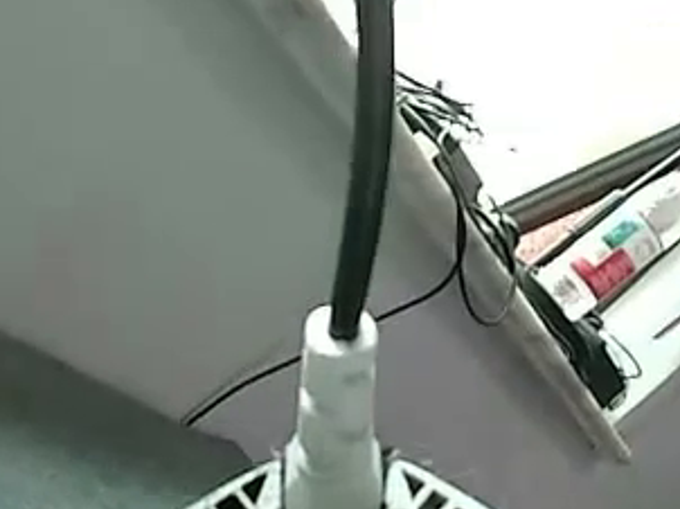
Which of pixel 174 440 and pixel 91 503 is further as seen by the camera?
pixel 174 440

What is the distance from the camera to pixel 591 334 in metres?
1.201

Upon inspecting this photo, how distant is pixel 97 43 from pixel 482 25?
0.971 m

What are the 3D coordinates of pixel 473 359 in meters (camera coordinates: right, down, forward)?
(0.126, 0.098, 0.945)

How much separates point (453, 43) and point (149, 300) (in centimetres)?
86.2

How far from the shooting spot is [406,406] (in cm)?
93.4

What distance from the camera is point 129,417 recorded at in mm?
691

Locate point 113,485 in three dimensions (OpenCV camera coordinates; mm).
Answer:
(-131, 133, 579)

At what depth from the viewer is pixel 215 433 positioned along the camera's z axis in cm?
80.6

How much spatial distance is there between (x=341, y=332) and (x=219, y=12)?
1.483 ft

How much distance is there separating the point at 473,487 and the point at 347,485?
3.452ft

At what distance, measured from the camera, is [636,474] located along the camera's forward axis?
1451 millimetres

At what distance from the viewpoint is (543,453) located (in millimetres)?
1183

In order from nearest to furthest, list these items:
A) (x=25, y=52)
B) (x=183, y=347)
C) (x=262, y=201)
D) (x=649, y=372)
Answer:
1. (x=25, y=52)
2. (x=262, y=201)
3. (x=183, y=347)
4. (x=649, y=372)

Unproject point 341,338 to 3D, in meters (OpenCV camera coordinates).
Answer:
(0.000, 0.010, 0.119)

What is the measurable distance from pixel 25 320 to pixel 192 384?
0.168 metres

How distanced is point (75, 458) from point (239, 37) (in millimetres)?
249

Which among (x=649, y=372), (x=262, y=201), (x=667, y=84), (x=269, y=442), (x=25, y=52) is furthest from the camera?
(x=667, y=84)

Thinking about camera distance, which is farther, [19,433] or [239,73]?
[239,73]

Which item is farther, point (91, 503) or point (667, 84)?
point (667, 84)

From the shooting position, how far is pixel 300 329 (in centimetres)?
78.0

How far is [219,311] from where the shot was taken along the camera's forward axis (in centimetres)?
71.1

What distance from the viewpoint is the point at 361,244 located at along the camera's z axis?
0.116m
